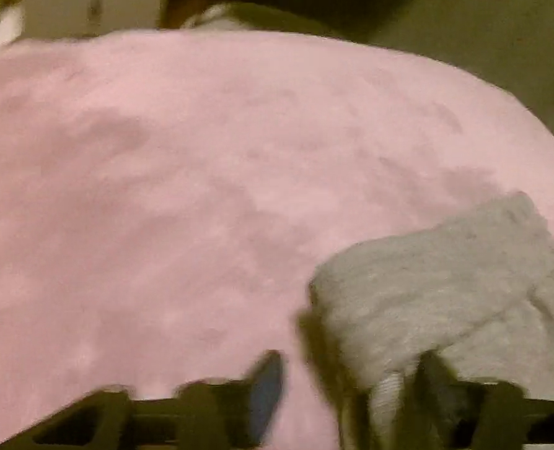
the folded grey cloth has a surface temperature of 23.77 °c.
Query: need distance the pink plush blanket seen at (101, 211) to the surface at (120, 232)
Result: about 1.5 cm
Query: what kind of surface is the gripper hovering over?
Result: a soft, fuzzy pink surface
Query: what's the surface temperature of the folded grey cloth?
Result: the folded grey cloth's surface temperature is 23.77 °c.
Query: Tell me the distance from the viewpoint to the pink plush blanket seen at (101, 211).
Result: about 20.4 cm
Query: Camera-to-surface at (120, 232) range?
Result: about 20.1 cm
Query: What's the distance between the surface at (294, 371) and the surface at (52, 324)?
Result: about 10.0 cm
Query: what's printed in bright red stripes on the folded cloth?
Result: no red stripes, it's plain grey
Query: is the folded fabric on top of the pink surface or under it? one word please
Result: on
